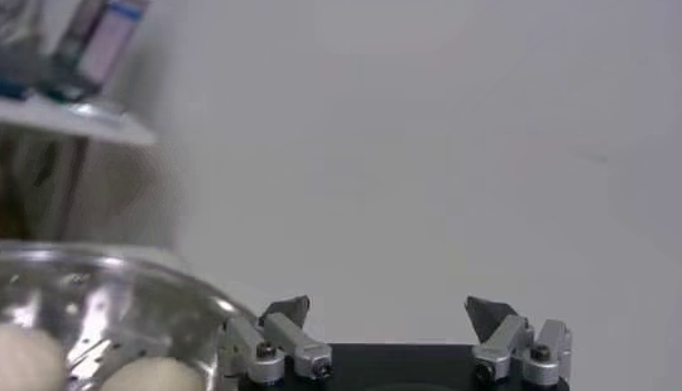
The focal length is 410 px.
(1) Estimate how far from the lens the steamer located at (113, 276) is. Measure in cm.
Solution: 38.6
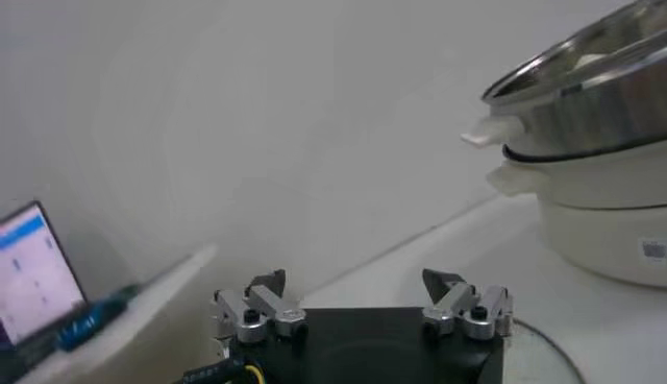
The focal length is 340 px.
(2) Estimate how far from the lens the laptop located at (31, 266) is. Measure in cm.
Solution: 71.2
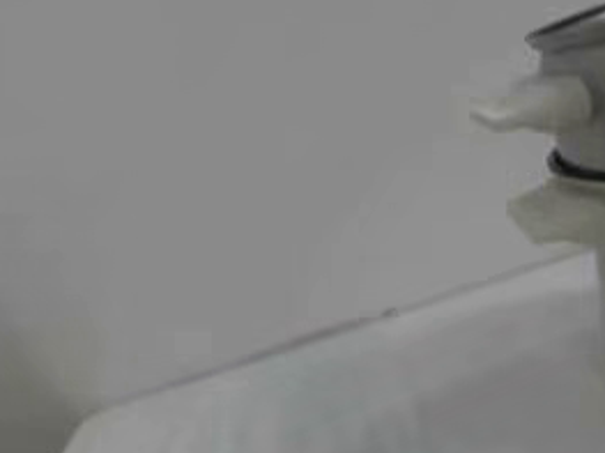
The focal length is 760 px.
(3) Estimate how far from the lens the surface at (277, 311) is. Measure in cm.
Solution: 73.1
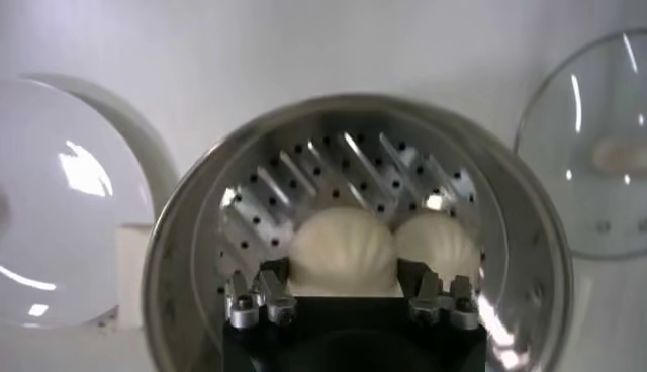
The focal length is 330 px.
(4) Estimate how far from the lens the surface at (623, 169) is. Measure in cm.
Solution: 38.2
